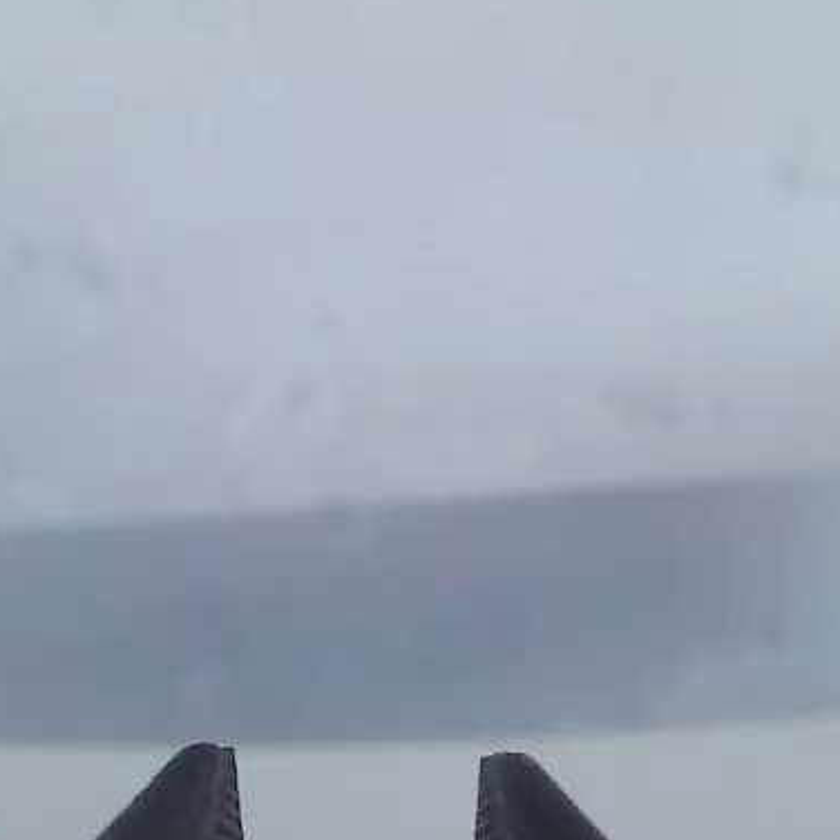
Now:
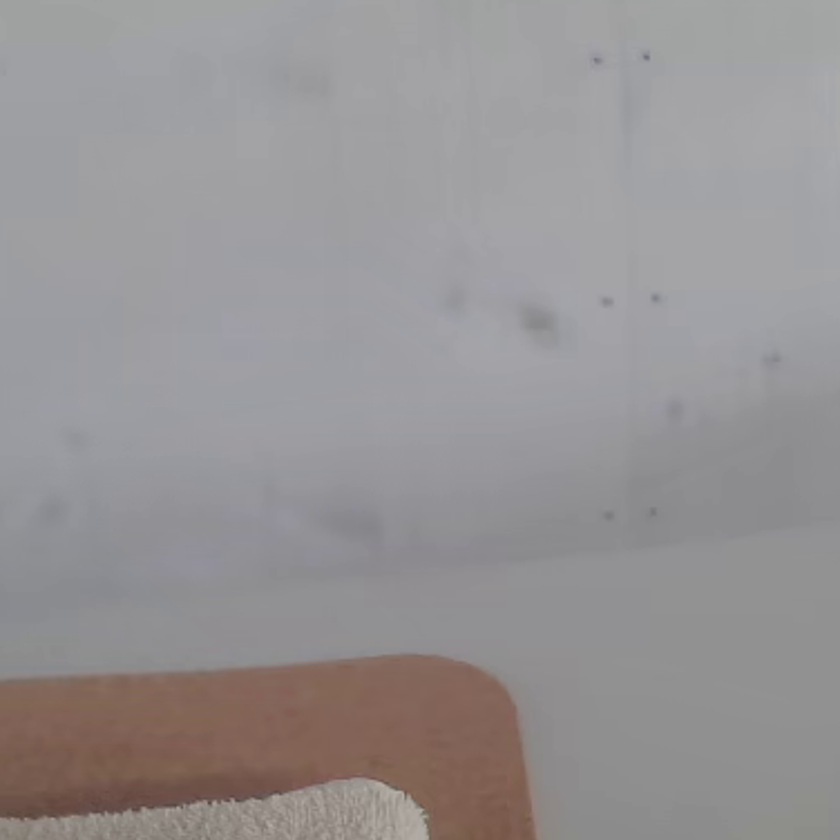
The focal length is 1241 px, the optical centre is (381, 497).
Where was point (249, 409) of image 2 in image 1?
[525, 343]
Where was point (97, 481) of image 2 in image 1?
[347, 411]
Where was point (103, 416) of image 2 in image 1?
[352, 350]
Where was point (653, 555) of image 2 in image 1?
out of view
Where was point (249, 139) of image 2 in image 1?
[519, 62]
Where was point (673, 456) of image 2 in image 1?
out of view
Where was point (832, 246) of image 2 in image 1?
out of view
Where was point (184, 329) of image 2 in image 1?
[446, 265]
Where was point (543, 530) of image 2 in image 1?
out of view
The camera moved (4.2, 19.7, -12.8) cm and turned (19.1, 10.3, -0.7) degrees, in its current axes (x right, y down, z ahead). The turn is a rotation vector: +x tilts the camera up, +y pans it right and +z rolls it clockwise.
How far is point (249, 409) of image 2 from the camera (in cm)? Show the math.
Same point in image 1: (525, 343)
Lens distortion: small
Corrected for the turn = (525, 343) rotated by (-19.1, -10.3, 0.7) degrees = (299, 763)
Parallax in y = 763 - 409 = 354 px
Pixels from centre = 763 - 497 = 266 px
Depth = (focal length * move down - pixels from centre * move ahead) / parallax = (1241 * 19.7 - 266 * (-12.8)) / 354 = (24447.7 - (-3404.8)) / 354 = 27852.5 / 354 = 78.7 cm
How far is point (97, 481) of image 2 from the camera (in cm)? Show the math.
Same point in image 1: (347, 411)
Lens distortion: small
Corrected for the turn = (347, 411) rotated by (-19.1, -10.3, 0.7) degrees = (111, 835)
Parallax in y = 835 - 481 = 354 px
Pixels from centre = 835 - 497 = 338 px
Depth = (focal length * move down - pixels from centre * move ahead) / parallax = (1241 * 19.7 - 338 * (-12.8)) / 354 = (24447.7 - (-4326.4)) / 354 = 28774.1 / 354 = 81.3 cm
